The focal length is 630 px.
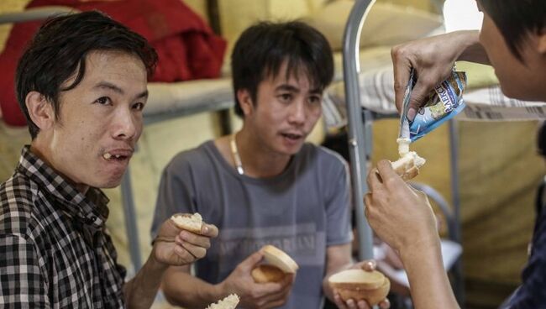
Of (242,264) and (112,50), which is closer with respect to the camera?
(112,50)

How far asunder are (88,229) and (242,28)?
6.05 ft

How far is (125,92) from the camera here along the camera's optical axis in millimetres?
1046

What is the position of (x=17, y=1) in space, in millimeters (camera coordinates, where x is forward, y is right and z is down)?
(1941, -793, -475)

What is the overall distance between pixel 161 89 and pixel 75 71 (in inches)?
31.4

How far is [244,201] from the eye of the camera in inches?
61.2

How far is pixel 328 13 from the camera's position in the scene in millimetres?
2486

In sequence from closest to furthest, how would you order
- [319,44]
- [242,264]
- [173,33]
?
[242,264]
[319,44]
[173,33]

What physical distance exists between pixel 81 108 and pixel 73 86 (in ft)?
0.13

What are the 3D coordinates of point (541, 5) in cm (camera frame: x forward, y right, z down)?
(79, 34, -19)

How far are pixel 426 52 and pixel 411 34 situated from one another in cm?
138

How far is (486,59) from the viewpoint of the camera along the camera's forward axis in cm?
120

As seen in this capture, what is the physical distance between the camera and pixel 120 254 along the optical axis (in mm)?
2164

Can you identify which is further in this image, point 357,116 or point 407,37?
point 407,37

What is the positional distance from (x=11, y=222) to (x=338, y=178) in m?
0.95

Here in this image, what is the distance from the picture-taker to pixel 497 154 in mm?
3078

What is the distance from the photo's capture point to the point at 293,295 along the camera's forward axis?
1609 millimetres

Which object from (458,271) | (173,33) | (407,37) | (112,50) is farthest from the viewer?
(458,271)

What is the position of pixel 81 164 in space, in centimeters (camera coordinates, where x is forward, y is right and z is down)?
(103, -31, 2)

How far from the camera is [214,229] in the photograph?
1.10 metres

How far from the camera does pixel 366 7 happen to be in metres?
1.38

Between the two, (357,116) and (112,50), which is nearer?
(112,50)

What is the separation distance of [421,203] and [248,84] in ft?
2.60
